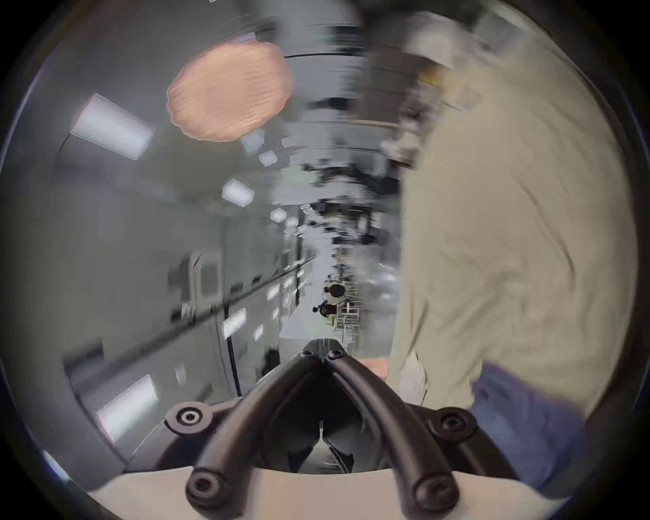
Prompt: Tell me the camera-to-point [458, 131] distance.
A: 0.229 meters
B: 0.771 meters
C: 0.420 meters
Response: C: 0.420 meters

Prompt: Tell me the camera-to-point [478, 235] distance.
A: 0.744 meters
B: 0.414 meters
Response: B: 0.414 meters

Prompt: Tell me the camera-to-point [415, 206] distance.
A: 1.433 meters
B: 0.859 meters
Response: B: 0.859 meters

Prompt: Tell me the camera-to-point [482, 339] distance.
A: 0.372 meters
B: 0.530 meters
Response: A: 0.372 meters

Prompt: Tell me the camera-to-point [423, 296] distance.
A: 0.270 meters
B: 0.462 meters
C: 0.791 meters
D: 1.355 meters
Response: C: 0.791 meters

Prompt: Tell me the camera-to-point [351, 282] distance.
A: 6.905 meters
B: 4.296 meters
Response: A: 6.905 meters

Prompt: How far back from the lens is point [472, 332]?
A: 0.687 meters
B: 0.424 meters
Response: B: 0.424 meters

